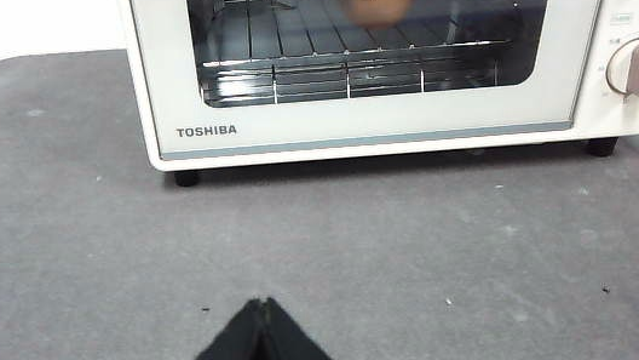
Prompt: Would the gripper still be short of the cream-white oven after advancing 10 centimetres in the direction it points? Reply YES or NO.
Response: YES

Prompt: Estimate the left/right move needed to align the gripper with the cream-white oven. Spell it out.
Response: eighteen centimetres right

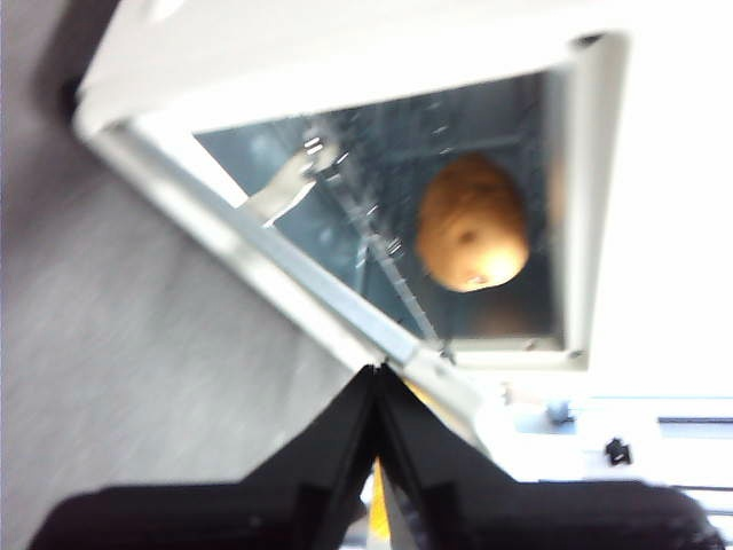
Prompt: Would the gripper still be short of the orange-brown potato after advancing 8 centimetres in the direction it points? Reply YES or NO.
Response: YES

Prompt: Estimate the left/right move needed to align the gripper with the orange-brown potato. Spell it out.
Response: five centimetres right

